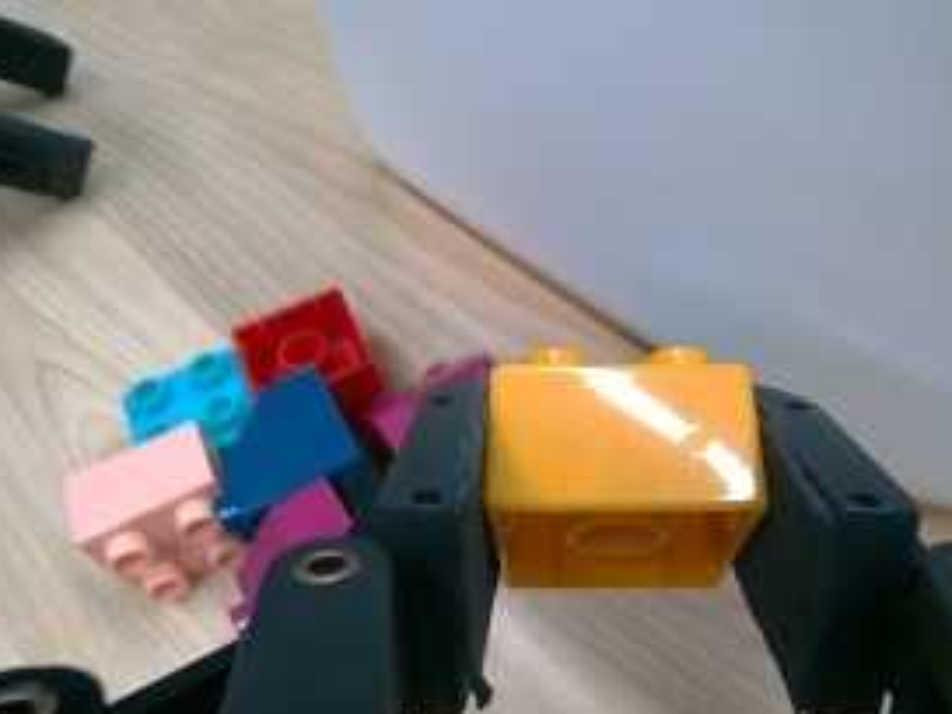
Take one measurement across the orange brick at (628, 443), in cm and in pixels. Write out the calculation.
Real span ~ 3.2 cm
Edges: (628, 365), (628, 586)
Apparent span = 586 - 365 = 221 px
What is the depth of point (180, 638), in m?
0.181
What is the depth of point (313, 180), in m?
0.277
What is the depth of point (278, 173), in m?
0.281
